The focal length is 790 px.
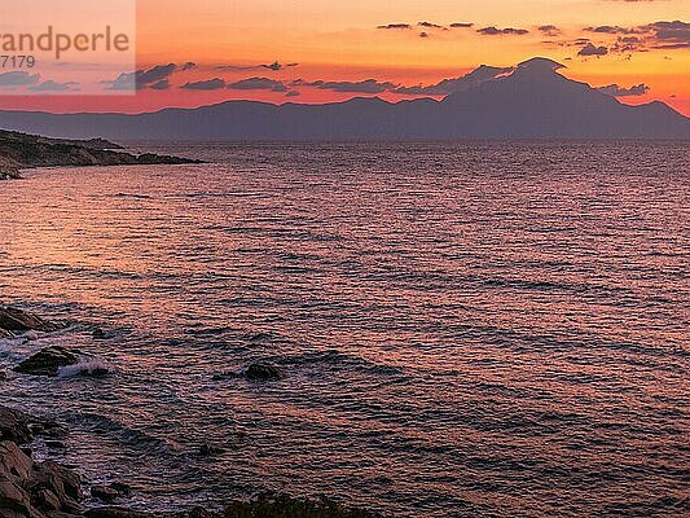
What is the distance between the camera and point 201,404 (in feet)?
112

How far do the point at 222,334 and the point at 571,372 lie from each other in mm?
19171

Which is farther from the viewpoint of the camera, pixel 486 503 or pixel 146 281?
pixel 146 281

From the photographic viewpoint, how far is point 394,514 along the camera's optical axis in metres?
25.1

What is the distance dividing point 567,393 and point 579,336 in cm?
933

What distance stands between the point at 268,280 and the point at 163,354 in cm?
1865

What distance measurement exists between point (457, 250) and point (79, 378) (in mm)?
42858

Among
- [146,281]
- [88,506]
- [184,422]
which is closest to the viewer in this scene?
[88,506]

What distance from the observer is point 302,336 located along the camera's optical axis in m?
44.8

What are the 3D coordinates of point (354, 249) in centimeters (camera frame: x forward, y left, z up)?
(7503, -85, 92)

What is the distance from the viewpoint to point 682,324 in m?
46.3

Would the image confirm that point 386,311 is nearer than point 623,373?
No

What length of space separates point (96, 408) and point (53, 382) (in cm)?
468

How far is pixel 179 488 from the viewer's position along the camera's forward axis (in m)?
26.7

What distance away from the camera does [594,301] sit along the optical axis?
52.4 m

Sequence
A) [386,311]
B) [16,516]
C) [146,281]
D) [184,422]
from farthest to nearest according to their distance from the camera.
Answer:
[146,281], [386,311], [184,422], [16,516]

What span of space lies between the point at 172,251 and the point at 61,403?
4016 cm

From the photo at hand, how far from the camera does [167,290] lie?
5678cm

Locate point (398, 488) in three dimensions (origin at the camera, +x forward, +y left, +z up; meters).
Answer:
(26.74, -1.79, -7.74)

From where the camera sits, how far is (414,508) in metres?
25.5

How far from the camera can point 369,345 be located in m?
42.8

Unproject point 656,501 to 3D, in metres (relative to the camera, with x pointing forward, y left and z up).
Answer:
(25.76, -10.05, -7.82)

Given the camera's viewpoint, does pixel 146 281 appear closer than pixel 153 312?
No
